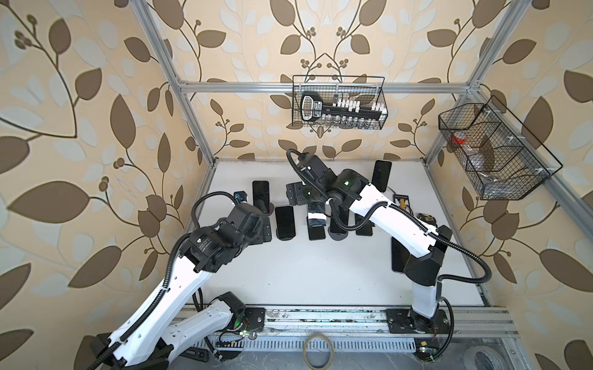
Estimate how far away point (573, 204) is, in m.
0.556
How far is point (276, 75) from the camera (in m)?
0.920
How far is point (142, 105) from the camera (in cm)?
76.4
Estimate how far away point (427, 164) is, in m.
1.251
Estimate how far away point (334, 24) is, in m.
0.779
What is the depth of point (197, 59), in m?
0.877
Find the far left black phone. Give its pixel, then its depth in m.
(260, 192), 0.973 m
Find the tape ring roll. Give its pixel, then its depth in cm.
(331, 347), 70.3 cm
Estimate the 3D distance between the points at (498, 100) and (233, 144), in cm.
112.3
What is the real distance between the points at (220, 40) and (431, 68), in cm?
80.9
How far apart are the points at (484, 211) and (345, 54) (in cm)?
80.6
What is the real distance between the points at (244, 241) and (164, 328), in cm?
20.3
